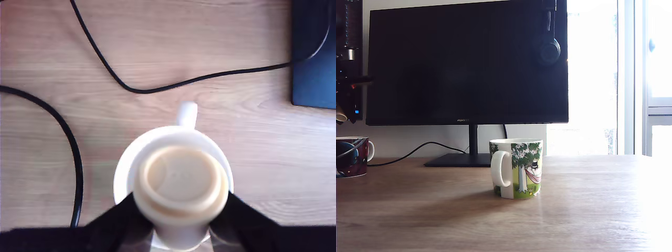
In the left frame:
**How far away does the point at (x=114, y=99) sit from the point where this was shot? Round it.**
About 0.26 m.

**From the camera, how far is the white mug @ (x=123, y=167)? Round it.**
Maybe 0.17 m.

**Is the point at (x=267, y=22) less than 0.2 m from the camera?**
No.

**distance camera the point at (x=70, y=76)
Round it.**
I'd say 0.26 m.

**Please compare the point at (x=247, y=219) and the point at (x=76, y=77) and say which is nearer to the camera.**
The point at (x=247, y=219) is nearer the lens.

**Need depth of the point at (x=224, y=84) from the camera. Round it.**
Around 0.27 m.

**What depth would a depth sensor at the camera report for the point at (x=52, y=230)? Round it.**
It's about 0.06 m away.

